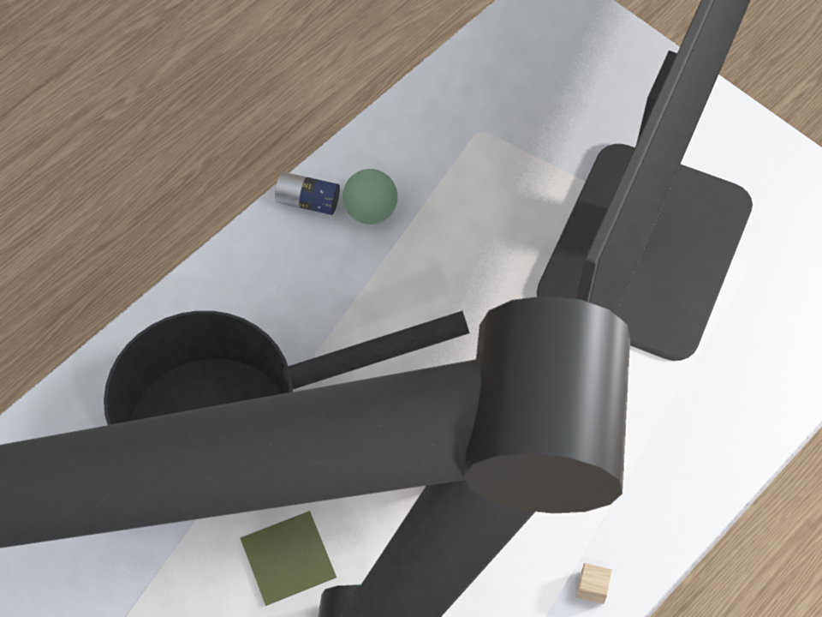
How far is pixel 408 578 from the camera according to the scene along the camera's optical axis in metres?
0.881

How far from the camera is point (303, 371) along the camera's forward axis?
1.328m

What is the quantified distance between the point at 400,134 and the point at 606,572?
52.8 cm

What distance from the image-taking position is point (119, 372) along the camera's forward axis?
53.00 inches

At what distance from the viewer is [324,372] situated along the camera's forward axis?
1.328 metres

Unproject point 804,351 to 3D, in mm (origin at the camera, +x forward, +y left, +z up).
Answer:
(1447, -389, -43)

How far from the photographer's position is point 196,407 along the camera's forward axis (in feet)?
4.636

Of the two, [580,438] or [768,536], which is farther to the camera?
[768,536]

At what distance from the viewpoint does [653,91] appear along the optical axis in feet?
4.101

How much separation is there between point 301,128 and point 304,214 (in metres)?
0.838

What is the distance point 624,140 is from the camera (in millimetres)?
1565

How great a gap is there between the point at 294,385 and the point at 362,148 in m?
0.335

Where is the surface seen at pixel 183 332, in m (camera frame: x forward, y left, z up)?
(1.383, 0.215, -0.022)

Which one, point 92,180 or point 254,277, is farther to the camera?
point 92,180

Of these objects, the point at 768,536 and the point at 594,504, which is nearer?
the point at 594,504

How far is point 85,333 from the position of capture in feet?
7.093

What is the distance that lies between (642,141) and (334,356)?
0.419 m
